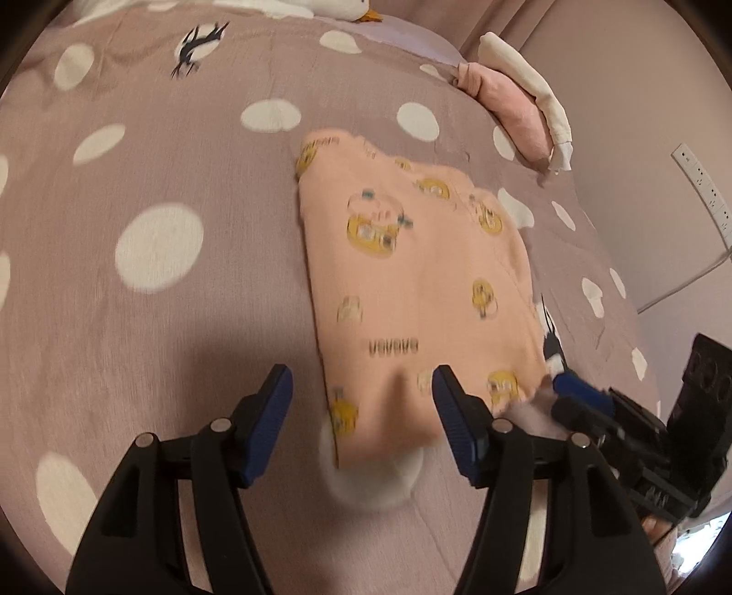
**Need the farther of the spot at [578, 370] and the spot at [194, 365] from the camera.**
The spot at [578, 370].

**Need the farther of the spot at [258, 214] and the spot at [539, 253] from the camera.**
The spot at [539, 253].

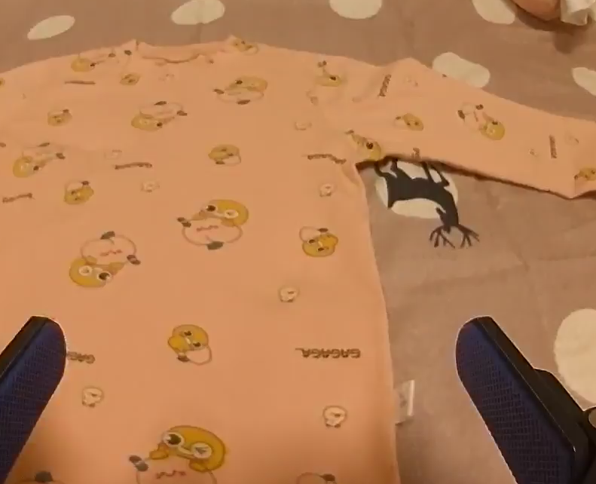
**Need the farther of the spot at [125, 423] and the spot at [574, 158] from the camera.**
The spot at [574, 158].

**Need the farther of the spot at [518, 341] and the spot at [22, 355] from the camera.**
The spot at [518, 341].

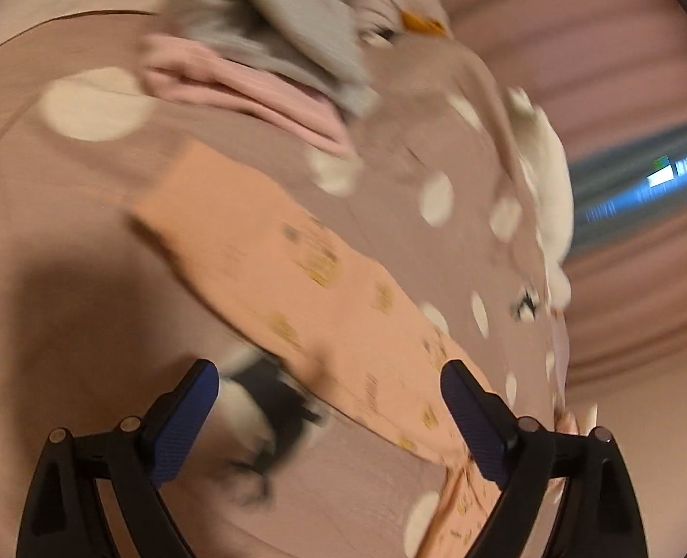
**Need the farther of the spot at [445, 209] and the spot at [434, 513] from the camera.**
The spot at [445, 209].

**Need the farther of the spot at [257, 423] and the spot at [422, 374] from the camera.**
The spot at [422, 374].

